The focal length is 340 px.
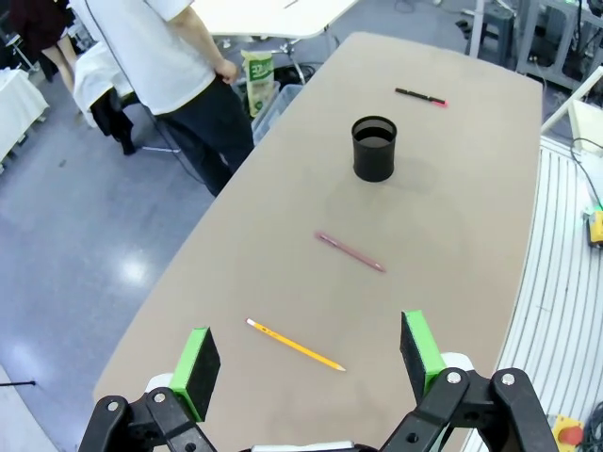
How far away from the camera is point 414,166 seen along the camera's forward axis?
660 mm

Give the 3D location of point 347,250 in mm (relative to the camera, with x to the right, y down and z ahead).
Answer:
(75, 31, 592)

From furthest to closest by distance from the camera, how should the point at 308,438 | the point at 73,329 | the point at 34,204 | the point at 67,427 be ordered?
the point at 34,204
the point at 73,329
the point at 67,427
the point at 308,438

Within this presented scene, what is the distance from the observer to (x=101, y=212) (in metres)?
2.059

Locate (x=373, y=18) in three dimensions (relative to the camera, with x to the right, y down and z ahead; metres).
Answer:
(0.638, -1.965, 2.668)

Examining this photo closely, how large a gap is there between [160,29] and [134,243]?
135.9cm

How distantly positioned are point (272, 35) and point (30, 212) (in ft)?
8.455

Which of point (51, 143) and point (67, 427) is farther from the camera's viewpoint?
point (51, 143)

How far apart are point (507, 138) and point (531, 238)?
0.239 meters

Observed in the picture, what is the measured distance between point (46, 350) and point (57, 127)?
2414 millimetres

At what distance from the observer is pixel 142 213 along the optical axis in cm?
199.0

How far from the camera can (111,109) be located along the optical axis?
1.980 m

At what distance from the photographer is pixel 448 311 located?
1.678 ft

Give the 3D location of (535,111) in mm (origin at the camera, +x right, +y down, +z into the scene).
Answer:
(589, -307, 690)

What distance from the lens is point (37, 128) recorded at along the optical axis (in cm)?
296.3

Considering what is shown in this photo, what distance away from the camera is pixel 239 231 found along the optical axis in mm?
647

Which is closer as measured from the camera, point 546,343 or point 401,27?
point 546,343

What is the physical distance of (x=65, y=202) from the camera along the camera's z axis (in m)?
2.192

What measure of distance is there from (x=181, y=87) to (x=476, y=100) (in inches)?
36.39

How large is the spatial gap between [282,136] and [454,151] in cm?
38.3

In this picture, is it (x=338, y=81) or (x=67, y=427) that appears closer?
(x=338, y=81)

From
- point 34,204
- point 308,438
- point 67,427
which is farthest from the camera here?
point 34,204

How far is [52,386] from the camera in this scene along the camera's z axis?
1488mm
